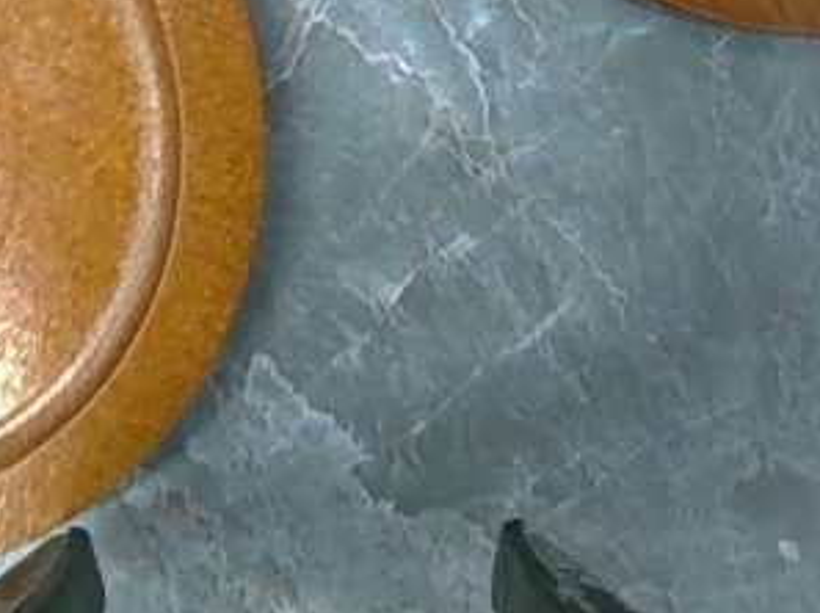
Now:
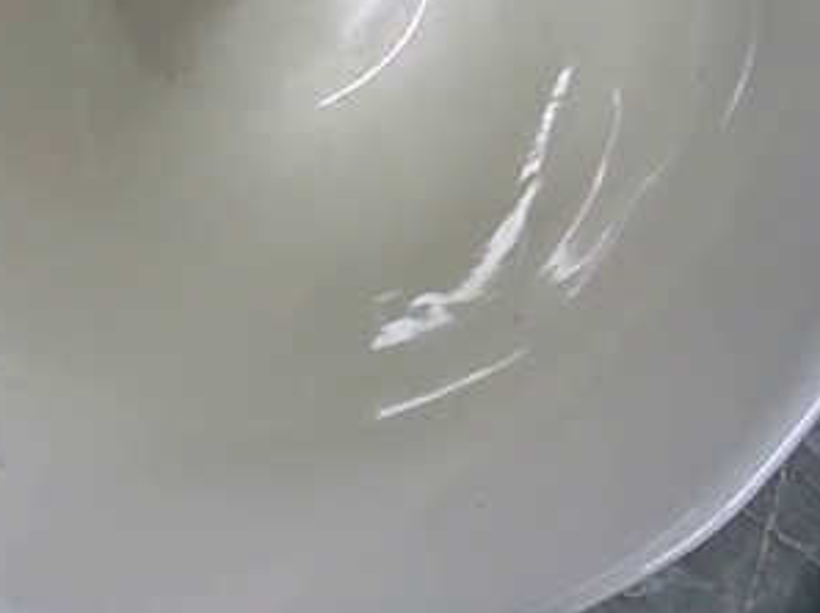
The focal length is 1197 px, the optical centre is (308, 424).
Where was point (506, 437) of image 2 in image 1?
out of view
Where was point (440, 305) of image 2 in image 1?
out of view
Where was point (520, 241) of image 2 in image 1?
out of view
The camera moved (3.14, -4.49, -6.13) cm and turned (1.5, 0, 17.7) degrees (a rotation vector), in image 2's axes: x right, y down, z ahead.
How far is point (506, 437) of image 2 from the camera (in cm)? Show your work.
Match in image 1: out of view, so can't triangulate
Depth by eye ≈ 9.7 cm
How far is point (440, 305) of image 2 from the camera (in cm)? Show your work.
Match in image 1: out of view, so can't triangulate
Depth by eye ≈ 10.6 cm
